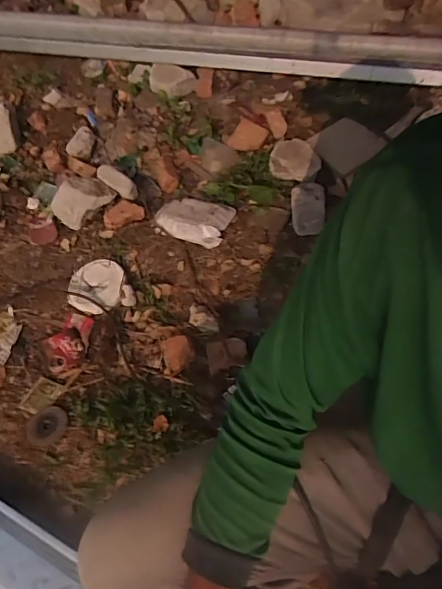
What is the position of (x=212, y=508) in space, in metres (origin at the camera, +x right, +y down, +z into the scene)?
(-0.008, 0.206, 0.441)

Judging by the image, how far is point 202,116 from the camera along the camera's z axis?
127.2 cm

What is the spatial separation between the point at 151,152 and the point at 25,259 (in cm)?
43.4

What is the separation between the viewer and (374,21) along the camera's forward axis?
120.0 centimetres

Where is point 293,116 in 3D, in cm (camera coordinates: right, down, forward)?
(19.3, -47.1, 121.1)

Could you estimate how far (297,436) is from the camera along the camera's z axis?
478 millimetres

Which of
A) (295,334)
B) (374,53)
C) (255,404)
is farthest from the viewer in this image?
(374,53)

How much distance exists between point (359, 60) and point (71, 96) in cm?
82.3

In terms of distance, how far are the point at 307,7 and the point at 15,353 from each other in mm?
1177

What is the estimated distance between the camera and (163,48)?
1.260 m

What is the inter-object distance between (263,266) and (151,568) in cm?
65.8

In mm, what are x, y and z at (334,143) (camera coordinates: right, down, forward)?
(280, -374, 1133)

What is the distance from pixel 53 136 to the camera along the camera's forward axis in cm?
136.6

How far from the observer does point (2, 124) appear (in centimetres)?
130.8

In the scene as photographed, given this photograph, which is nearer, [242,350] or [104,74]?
[242,350]

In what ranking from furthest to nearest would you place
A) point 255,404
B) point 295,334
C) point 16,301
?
point 16,301 > point 255,404 > point 295,334

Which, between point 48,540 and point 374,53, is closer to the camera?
point 48,540

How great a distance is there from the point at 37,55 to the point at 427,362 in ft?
4.811

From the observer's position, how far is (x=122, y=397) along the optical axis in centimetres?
90.2

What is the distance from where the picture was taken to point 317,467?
522mm

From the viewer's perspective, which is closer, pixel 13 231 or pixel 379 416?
pixel 379 416

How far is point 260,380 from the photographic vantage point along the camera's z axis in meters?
0.459

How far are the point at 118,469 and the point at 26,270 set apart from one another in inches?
21.57
